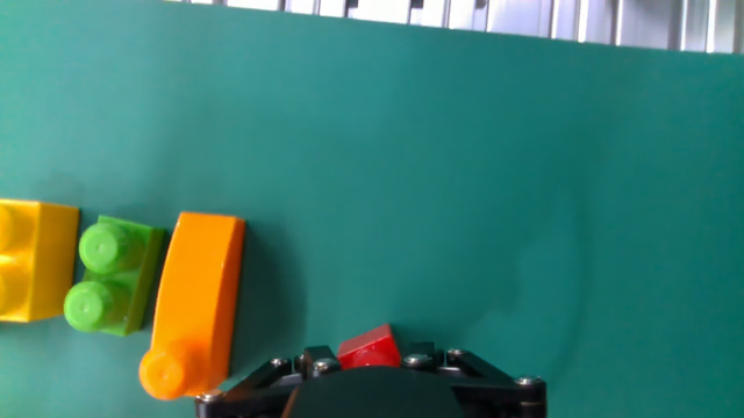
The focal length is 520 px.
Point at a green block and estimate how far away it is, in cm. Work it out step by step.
Location: (120, 243)
Edge pixels: (99, 330), (126, 221)
Apparent size = sqrt((126 - 99)^2 + (330 - 221)^2) = 112 px
True size: about 5.9 cm
Distance from the camera = focal length * true size / apparent size = 520 * 5.9 / 112 = 27.4 cm
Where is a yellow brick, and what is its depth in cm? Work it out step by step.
Location: (37, 224)
Edge pixels: (39, 202), (39, 318)
Apparent size = 318 - 202 = 116 px
True size: about 6.2 cm
Distance from the camera = focal length * true size / apparent size = 520 * 6.2 / 116 = 27.8 cm
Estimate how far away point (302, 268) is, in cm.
31.2
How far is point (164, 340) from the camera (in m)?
0.268
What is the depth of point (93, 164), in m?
0.315
